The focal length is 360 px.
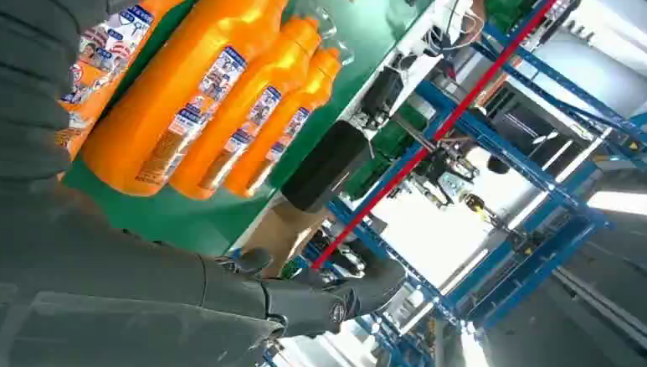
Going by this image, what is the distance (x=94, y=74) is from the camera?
0.805 feet

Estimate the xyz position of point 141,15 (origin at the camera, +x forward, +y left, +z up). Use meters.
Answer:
(0.242, 0.123, 0.113)

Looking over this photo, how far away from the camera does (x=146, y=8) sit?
24.3 cm

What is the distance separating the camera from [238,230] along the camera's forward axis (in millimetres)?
963

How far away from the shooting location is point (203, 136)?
42.9 cm

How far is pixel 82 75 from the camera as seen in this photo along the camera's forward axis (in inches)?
9.42

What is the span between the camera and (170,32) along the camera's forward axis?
347mm

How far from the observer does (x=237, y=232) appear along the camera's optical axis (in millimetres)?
970

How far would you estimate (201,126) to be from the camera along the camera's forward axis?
37.1 cm

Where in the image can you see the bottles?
[203,95]
